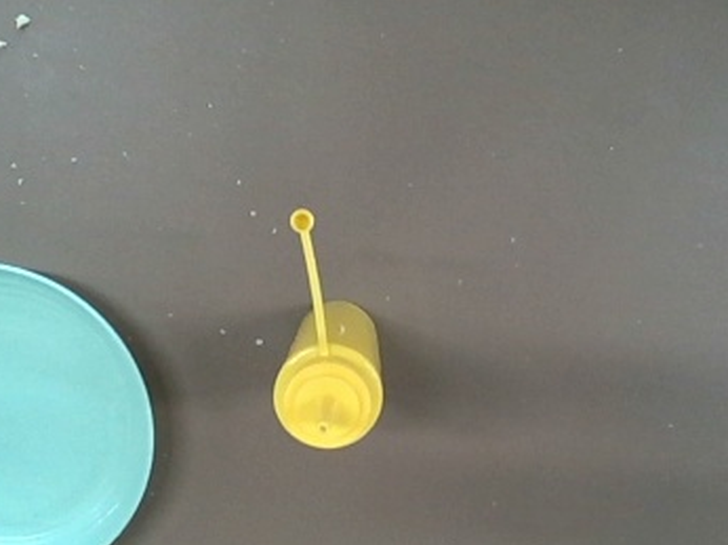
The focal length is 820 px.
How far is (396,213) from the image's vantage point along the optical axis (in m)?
0.487

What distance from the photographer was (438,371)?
1.627 ft

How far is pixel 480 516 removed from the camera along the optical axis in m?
0.504

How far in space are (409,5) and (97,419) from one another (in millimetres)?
307

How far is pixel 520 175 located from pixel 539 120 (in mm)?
33

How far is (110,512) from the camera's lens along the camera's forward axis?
487mm

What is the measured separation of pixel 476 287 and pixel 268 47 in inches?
7.30

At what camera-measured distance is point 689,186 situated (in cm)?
48.5

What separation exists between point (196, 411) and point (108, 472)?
65 mm

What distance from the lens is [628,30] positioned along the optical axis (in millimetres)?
477

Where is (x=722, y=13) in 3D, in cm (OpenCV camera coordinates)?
(20.8, -15.0, 47.6)

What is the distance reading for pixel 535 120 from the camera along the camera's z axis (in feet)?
1.580

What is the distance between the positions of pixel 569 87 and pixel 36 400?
1.209ft

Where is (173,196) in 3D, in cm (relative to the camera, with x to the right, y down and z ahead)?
(-11.2, -4.4, 48.6)

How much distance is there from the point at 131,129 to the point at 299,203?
10.6 centimetres

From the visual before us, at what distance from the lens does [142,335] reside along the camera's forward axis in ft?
1.622

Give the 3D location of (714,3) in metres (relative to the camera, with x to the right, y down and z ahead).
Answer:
(0.203, -0.156, 0.475)

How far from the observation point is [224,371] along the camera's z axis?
0.497m
